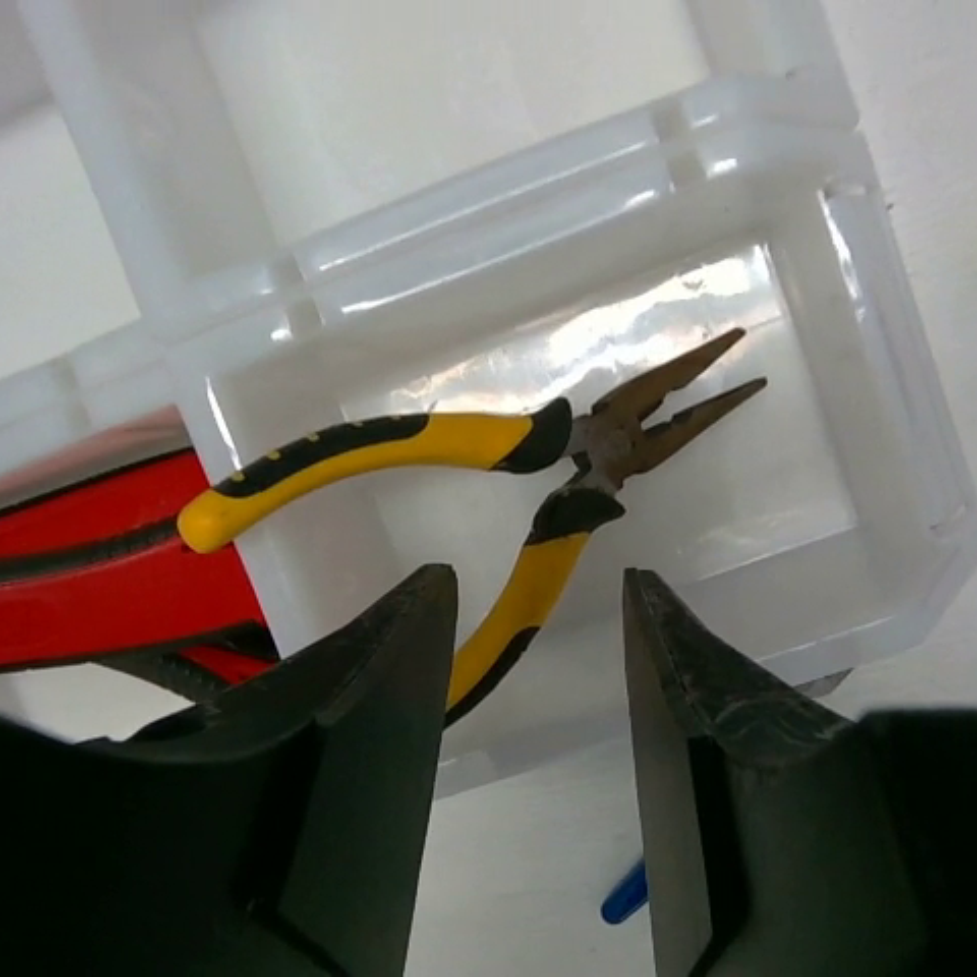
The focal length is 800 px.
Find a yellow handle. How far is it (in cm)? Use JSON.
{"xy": [491, 442], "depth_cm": 19.5}
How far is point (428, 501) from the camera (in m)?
0.26
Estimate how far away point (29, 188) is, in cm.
26.2
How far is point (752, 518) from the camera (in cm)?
25.4
